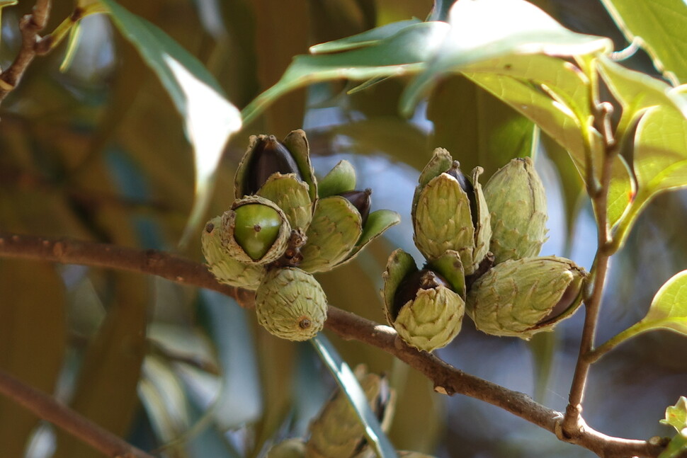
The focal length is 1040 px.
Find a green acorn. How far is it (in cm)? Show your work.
Pixel: (450, 213)
Edge pixels: (435, 151), (467, 274)
Span in the image = sqrt((467 - 435)^2 + (274 - 151)^2) = 127 px
True span: about 2.0 cm
Distance from the camera = focal length * true span / span in the image = 1040 * 2.0 / 127 = 16.4 cm
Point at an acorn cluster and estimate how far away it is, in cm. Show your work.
Pixel: (289, 231)
Edge pixels: (270, 332), (304, 134)
Span in the image = sqrt((304 - 270)^2 + (332 - 134)^2) = 201 px
True span: about 3.3 cm
Distance from the camera = focal length * true span / span in the image = 1040 * 3.3 / 201 = 17.1 cm
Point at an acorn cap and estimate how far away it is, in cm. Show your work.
Pixel: (525, 296)
Edge pixels: (467, 313), (585, 276)
Span in the image = sqrt((585 - 467)^2 + (313 - 276)^2) = 124 px
True span: about 1.9 cm
Distance from the camera = focal length * true span / span in the image = 1040 * 1.9 / 124 = 15.9 cm
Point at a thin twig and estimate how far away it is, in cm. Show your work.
Pixel: (598, 284)
Edge pixels: (572, 437), (612, 109)
Span in the image = sqrt((612 - 572)^2 + (437 - 109)^2) = 330 px
True span: about 4.8 cm
Distance from the camera = focal length * true span / span in the image = 1040 * 4.8 / 330 = 15.1 cm
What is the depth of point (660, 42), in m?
0.16
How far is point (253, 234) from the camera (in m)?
0.16
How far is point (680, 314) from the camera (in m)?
0.16
